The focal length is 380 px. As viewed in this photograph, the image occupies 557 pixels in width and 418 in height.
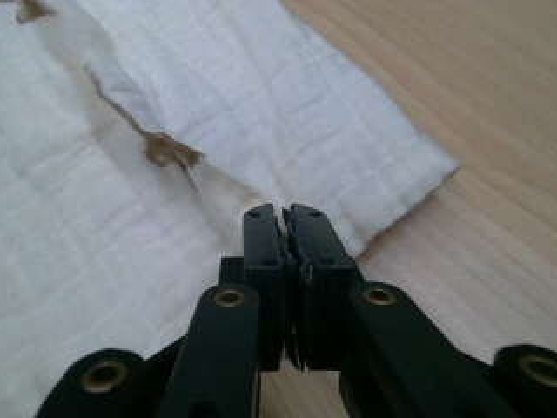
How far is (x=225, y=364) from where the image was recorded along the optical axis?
53 millimetres

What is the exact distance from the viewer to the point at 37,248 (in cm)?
12.6

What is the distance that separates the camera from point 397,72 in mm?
159

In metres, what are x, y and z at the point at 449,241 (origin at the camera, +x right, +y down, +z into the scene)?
(0.056, 0.011, 0.129)

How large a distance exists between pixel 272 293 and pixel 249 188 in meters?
0.055

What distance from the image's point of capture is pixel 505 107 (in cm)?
15.3

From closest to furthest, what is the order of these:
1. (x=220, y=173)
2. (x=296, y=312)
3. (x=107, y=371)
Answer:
1. (x=107, y=371)
2. (x=296, y=312)
3. (x=220, y=173)

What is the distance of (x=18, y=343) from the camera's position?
0.112m

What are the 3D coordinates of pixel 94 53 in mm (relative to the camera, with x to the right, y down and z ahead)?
(-83, -70, 164)

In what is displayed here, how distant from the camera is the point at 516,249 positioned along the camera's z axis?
128 mm

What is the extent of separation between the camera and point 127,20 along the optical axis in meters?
0.174

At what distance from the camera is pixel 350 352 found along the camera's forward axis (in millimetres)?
73

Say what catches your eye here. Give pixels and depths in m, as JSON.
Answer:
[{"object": "cloth", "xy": [13, 216], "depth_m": 0.131}]

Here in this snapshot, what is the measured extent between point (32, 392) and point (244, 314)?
0.078m

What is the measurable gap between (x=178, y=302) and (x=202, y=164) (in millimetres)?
50

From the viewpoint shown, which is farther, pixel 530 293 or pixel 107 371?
pixel 530 293

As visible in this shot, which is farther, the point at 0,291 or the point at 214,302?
the point at 0,291

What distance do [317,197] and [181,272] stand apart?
0.155 feet
